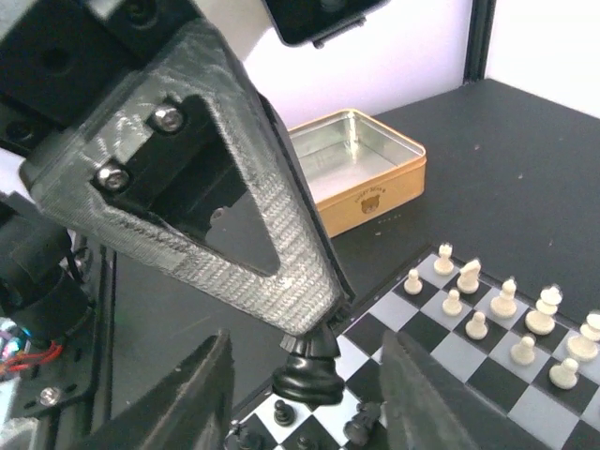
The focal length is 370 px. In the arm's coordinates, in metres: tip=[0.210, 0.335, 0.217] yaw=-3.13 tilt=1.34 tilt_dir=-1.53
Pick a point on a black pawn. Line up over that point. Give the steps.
Black pawn: pixel (284, 414)
Where the gripper would land: (306, 353)
Offset right in the picture: about -0.042 m
Offset up in the picture: about 0.065 m (measured in the arm's xy plane; from this camera angle, the point appears below the landing spot)
Picture right, in the arm's axes = (cos(yaw), sin(yaw)) = (cos(-3.13), sin(-3.13)) = (-1.000, -0.012)
Picture up, in the arm's axes = (-sin(yaw), cos(yaw)) = (0.012, -1.000)
Move = offset right * picture right + offset up * picture up = -0.042 * (-1.000, -0.012) + 0.065 * (0.012, -1.000) = (0.043, -0.064) m
Target = tip + move = (0.210, 0.335) + (0.043, -0.064) = (0.253, 0.271) m
Length of the move = sqrt(0.043^2 + (-0.064)^2) = 0.077 m
Lined up to begin with (within 0.02 m)? 0.077 >= 0.02, so no
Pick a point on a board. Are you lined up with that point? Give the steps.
Board: pixel (561, 419)
Where the gripper would land: (306, 353)
Offset right in the picture: about 0.143 m
Offset up in the picture: about 0.054 m (measured in the arm's xy plane; from this camera angle, the point appears below the landing spot)
Picture right, in the arm's axes = (cos(yaw), sin(yaw)) = (cos(-3.13), sin(-3.13)) = (-1.000, -0.012)
Picture up, in the arm's axes = (-sin(yaw), cos(yaw)) = (0.012, -1.000)
Move = offset right * picture right + offset up * picture up = 0.143 * (-1.000, -0.012) + 0.054 * (0.012, -1.000) = (-0.142, -0.056) m
Target = tip + move = (0.210, 0.335) + (-0.142, -0.056) = (0.068, 0.279) m
Length of the move = sqrt((-0.142)^2 + (-0.056)^2) = 0.153 m
Lined up (within 0.02 m)? 0.153 >= 0.02, so no
